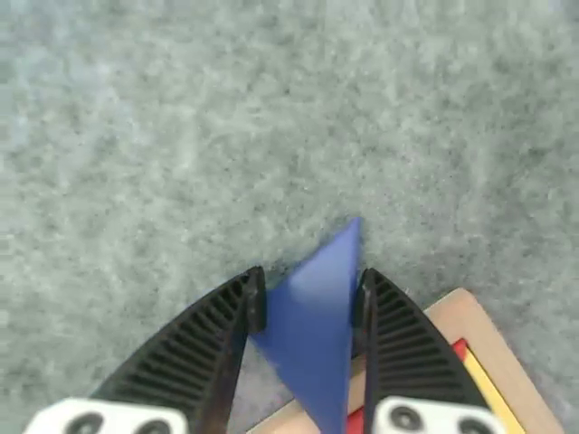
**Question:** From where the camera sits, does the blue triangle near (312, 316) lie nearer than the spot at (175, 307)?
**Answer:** Yes

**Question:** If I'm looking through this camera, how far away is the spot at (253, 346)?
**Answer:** 14.5 cm

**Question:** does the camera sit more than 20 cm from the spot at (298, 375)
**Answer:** No

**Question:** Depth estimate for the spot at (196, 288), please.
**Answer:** 14.6 cm

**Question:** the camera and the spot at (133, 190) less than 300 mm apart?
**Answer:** Yes

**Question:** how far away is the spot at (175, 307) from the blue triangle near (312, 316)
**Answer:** 5.2 cm

